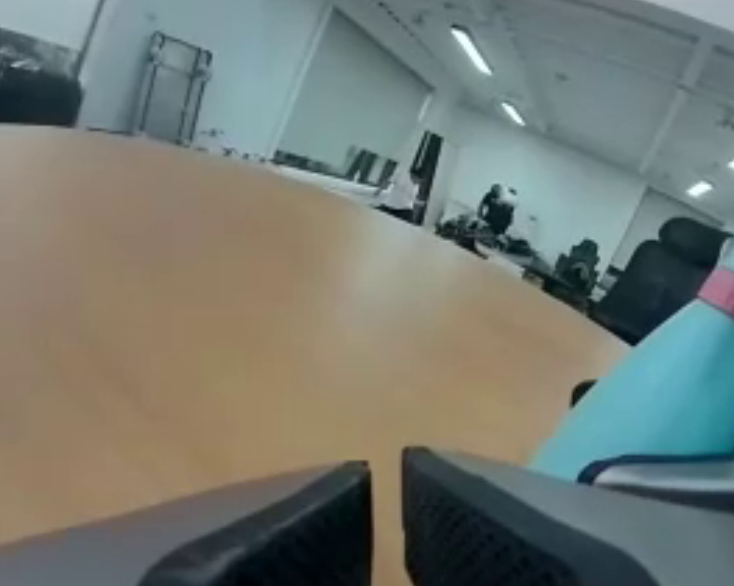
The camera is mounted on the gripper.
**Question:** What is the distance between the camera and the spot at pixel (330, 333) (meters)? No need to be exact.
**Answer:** Roughly 0.28 meters from the viewpoint.

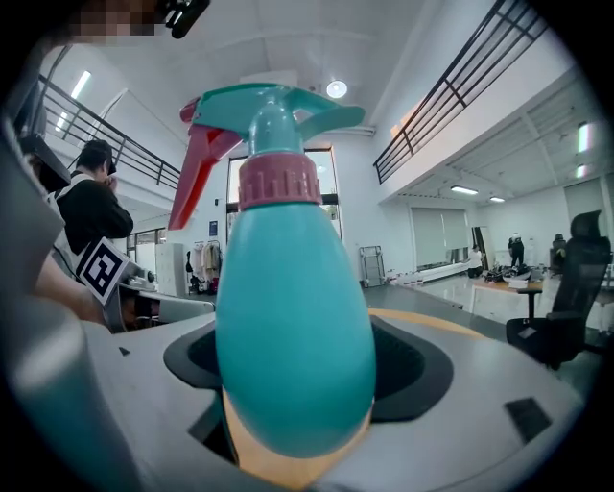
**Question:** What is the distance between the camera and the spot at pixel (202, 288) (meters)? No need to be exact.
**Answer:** Roughly 3.40 meters from the viewpoint.

